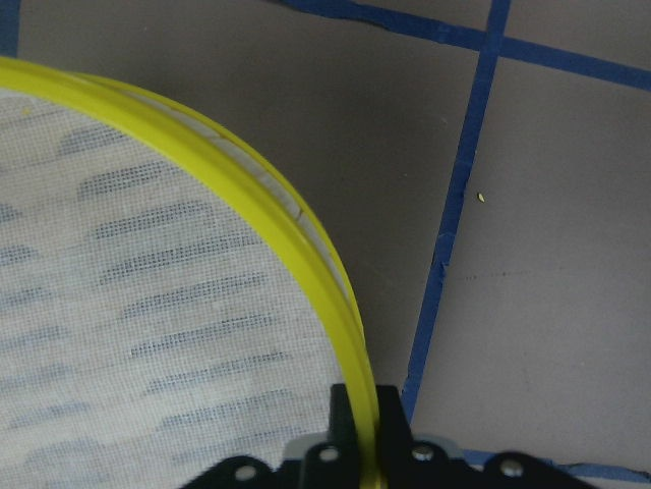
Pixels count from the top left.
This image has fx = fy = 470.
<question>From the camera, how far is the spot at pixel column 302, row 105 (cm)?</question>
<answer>24.3 cm</answer>
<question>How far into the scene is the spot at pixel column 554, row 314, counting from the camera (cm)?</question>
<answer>28.0 cm</answer>
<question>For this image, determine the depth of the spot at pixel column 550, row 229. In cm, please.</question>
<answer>26.8 cm</answer>
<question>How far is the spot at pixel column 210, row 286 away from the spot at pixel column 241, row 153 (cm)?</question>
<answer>5.4 cm</answer>
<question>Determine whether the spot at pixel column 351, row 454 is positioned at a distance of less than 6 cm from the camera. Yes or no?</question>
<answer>no</answer>
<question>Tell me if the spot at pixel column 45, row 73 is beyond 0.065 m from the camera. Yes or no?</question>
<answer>yes</answer>
